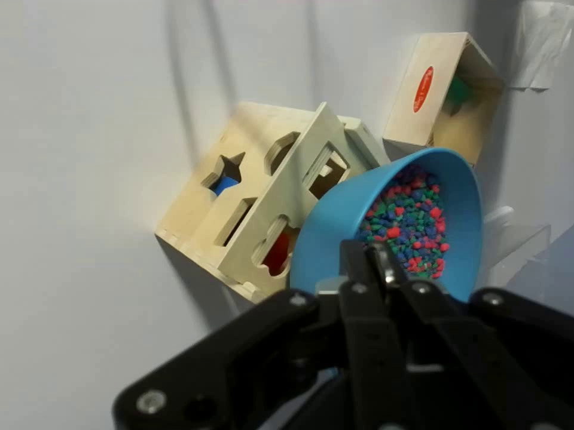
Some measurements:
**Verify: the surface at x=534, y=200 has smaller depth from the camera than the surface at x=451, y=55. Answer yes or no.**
No

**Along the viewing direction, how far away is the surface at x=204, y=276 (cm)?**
That's 41 cm.

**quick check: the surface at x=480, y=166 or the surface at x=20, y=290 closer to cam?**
Closer: the surface at x=20, y=290

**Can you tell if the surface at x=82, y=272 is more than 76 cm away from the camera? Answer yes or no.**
No

